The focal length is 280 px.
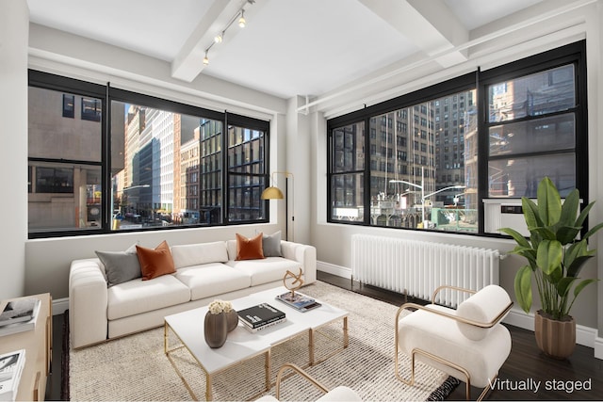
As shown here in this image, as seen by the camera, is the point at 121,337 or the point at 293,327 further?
the point at 121,337

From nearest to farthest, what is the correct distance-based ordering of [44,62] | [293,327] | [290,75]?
[293,327] < [44,62] < [290,75]

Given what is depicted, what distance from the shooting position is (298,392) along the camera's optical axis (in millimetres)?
1973

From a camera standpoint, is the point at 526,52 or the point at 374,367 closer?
the point at 374,367

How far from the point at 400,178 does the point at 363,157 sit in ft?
2.69

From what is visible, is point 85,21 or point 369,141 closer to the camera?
point 85,21

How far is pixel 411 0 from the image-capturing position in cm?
246

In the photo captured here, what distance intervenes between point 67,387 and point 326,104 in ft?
15.8

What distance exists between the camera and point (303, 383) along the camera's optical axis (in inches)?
81.4

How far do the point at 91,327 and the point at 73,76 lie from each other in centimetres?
300

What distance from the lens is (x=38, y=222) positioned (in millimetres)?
3332

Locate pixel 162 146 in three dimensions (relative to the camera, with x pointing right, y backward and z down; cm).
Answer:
(-215, -435, -85)

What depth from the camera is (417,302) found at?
3.65m

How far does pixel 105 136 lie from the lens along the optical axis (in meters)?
3.76

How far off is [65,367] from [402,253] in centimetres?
364

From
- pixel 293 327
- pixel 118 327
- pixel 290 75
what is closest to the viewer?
pixel 293 327

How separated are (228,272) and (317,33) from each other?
3.04 metres

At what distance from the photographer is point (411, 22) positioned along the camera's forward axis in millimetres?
2680

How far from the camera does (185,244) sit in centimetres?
424

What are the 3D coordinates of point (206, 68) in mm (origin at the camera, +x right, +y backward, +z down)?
(-1380, -4090, -1936)

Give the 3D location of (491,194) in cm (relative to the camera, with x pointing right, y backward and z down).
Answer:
(225, -332, -8)

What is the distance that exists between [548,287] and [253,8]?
378 cm

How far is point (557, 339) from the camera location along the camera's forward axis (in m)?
2.33
